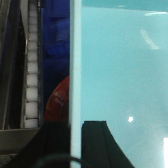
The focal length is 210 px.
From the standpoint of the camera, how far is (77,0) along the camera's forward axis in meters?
0.117

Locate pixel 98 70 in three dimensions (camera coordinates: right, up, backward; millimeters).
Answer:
(15, 14, -212)

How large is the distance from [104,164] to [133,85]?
0.458 feet

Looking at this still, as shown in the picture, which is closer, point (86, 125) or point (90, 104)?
point (86, 125)

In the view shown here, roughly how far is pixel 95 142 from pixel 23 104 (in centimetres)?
33.2

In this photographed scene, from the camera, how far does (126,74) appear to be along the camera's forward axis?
0.211 metres

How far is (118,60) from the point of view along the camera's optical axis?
0.213m

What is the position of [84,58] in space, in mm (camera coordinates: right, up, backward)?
(0, 27, -216)

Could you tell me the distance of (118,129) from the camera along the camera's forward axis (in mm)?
192

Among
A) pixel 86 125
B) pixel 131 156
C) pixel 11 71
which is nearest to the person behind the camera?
pixel 86 125

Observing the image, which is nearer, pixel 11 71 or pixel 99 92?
pixel 99 92

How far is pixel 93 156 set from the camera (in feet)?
0.269

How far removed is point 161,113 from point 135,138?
0.036 m

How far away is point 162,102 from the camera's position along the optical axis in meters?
0.207

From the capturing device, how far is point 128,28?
22.2 cm

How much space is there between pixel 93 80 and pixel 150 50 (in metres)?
0.069

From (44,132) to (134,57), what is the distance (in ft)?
0.485

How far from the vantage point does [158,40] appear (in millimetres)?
222

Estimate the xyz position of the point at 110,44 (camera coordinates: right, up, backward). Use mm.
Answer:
(27, 41, -215)

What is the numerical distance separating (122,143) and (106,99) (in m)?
0.042

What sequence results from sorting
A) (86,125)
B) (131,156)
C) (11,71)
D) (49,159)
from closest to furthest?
(49,159), (86,125), (131,156), (11,71)

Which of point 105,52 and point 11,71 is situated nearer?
point 105,52

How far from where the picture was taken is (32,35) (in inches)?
21.58
